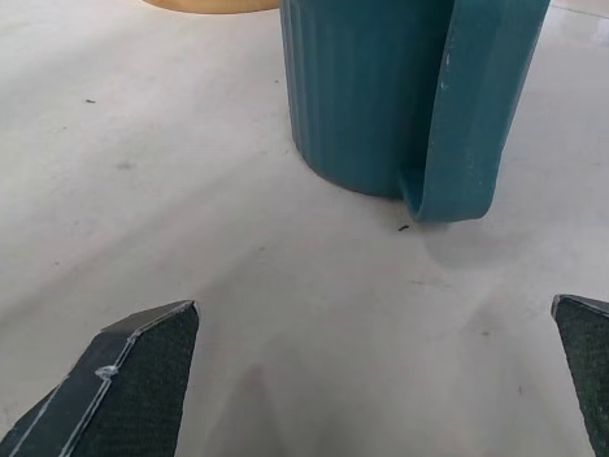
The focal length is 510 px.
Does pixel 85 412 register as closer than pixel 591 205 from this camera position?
Yes

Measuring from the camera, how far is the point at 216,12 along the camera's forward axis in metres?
0.273

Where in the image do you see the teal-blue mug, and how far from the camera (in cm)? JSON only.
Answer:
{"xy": [356, 64], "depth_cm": 13.2}

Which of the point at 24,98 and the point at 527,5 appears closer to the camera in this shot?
the point at 527,5

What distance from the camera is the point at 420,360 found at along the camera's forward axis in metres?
0.119

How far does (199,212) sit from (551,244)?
0.105m

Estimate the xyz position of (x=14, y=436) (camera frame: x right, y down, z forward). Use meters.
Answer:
(-0.034, 0.025, 0.060)

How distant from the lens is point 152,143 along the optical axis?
18.5 centimetres

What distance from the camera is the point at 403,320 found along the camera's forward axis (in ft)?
0.418

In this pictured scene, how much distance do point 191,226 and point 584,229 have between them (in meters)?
0.118

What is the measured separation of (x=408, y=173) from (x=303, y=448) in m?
0.082

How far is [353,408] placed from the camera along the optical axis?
110 mm

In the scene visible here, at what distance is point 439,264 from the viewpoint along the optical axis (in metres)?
0.142

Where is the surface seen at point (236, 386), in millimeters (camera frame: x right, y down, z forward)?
(-15, 36, 116)

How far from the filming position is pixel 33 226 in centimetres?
15.6

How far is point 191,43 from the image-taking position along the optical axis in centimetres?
24.5

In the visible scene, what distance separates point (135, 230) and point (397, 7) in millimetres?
94

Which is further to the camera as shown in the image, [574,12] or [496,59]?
[574,12]
